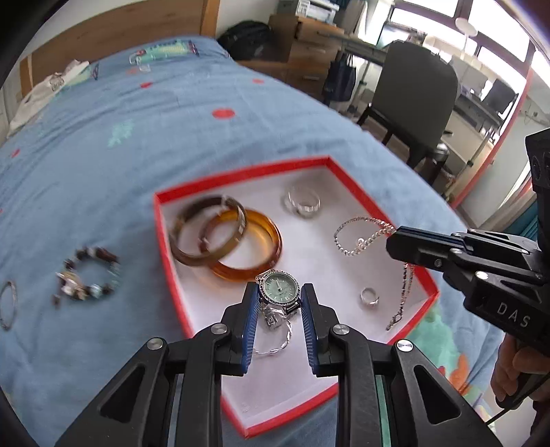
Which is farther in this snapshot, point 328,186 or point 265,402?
point 328,186

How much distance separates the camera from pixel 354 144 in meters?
0.349

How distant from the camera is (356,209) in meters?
0.232

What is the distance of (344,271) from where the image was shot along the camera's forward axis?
200mm

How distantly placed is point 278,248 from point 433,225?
0.254 m

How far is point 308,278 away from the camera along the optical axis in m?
0.191

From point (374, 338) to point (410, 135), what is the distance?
947mm

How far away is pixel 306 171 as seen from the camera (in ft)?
0.808

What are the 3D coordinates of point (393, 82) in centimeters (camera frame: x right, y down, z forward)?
(54.0, -72.0, 69.9)

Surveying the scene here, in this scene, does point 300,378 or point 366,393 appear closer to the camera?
point 366,393

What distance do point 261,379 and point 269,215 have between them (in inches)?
6.22

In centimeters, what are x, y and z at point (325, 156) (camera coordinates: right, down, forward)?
(5.7, -9.4, 24.1)

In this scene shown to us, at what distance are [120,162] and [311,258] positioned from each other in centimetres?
29.0

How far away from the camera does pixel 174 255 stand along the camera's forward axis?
0.167m

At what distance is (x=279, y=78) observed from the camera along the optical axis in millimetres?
1255

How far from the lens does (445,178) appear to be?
3.258 ft

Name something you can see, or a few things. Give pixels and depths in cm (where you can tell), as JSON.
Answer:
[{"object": "brown bangle", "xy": [193, 237]}, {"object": "beaded bracelet", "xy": [86, 275]}, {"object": "red box", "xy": [162, 219], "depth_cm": 16.8}, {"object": "amber bangle", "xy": [258, 241]}, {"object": "dark chair", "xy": [416, 93], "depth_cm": 63.9}, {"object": "silver watch", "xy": [279, 291], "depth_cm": 11.6}]

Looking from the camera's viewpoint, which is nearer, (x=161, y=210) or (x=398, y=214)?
(x=161, y=210)
